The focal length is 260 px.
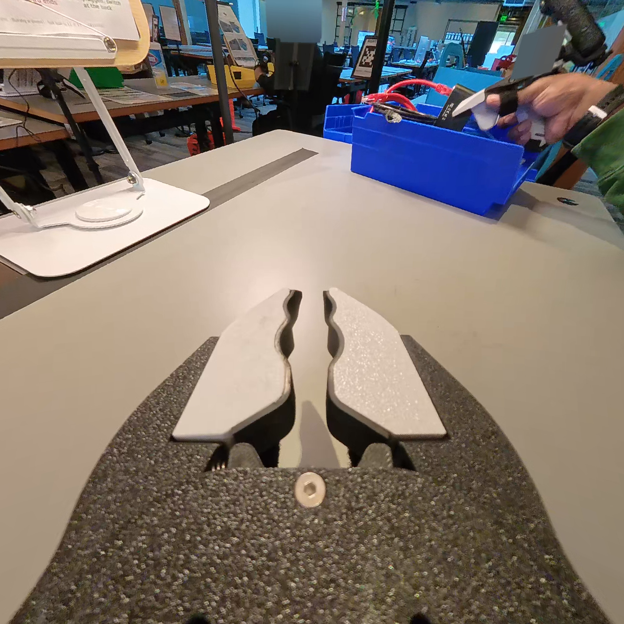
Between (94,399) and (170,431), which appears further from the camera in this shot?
(94,399)

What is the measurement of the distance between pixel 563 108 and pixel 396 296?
41.0 centimetres

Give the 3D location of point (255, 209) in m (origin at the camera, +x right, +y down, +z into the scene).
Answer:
(-0.084, -0.152, 0.390)

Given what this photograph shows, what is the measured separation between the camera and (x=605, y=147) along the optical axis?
0.38m

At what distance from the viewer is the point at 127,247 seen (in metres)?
0.30

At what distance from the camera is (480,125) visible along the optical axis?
1.487 feet

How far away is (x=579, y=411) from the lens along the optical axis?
0.20m

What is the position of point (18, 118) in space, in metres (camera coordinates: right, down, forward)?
(-1.320, -0.871, 1.177)

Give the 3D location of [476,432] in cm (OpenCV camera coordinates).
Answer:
(4.0, 2.9, 6.4)

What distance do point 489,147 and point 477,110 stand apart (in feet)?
0.46

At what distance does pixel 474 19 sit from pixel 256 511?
7.73 metres

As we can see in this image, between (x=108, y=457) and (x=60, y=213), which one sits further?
(x=60, y=213)

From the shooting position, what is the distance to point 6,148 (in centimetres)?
99.9

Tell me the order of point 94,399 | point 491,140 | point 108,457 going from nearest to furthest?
point 108,457 < point 94,399 < point 491,140

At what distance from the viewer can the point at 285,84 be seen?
1.69 metres

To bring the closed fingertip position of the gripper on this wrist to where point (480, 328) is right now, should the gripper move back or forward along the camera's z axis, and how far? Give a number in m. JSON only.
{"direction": "forward", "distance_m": 0.110}

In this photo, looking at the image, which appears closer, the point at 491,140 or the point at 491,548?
the point at 491,548

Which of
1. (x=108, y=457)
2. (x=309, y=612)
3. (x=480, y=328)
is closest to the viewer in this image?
(x=309, y=612)

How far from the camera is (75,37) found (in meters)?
0.28

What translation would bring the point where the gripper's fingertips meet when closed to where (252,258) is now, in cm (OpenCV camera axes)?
(-6.9, -5.3, 16.3)

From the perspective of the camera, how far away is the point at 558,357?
0.771 ft

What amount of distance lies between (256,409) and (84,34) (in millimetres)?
453

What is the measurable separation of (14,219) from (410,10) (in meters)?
7.53

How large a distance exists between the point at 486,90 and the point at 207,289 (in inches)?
20.99

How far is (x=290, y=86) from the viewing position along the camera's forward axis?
1.71m

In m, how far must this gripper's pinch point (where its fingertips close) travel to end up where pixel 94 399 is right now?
0.17

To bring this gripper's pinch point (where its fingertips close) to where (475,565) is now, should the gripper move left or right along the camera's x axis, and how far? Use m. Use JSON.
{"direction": "right", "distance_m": 0.026}
